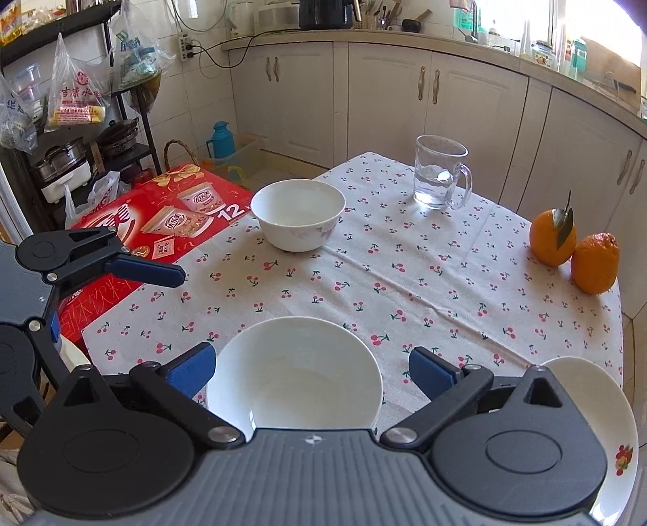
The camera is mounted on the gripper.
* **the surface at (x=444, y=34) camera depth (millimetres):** 1014
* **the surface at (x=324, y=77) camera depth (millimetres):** 1165
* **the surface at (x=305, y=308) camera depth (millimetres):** 305
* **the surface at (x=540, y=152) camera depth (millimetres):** 766
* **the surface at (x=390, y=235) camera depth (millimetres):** 381
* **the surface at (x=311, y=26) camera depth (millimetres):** 1015
